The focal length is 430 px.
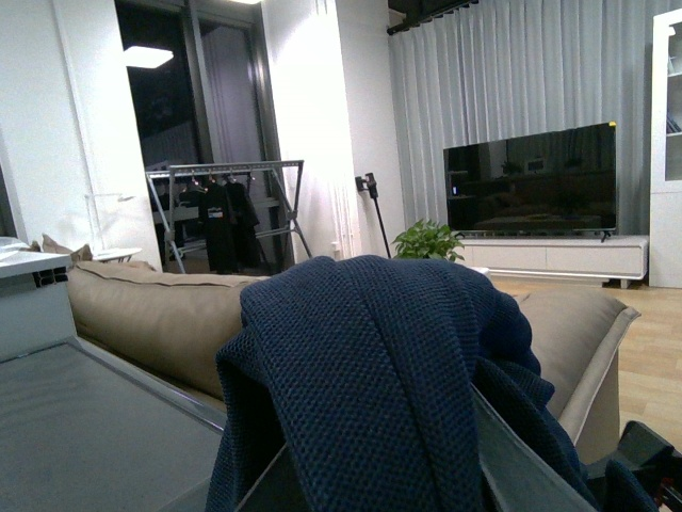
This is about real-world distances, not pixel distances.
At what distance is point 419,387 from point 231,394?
0.040 metres

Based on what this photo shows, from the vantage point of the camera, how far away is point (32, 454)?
1.149ft

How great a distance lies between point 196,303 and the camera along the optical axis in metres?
0.735

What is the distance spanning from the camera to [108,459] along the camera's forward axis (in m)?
0.332

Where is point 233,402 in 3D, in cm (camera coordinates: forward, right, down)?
(8.4, -2.1, 2.8)

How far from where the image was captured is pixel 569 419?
0.622m

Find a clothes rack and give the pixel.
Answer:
(228,208)

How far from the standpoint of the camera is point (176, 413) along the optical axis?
393mm

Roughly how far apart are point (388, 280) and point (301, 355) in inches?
0.83

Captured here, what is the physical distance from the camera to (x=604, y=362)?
0.808 metres

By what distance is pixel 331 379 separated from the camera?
0.206 feet

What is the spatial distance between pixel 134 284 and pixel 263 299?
3.047 feet

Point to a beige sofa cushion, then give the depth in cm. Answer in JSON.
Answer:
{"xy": [160, 315], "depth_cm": 77.0}

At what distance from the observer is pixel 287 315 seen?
71 millimetres

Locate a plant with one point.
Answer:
[426, 240]

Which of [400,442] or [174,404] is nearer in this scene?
[400,442]

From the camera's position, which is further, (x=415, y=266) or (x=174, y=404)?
(x=174, y=404)

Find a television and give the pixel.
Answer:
(530, 181)

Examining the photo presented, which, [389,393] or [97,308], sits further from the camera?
[97,308]

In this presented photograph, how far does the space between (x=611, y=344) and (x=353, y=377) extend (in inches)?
39.41

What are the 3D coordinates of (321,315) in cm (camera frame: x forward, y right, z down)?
(7.0, -0.3, 0.9)
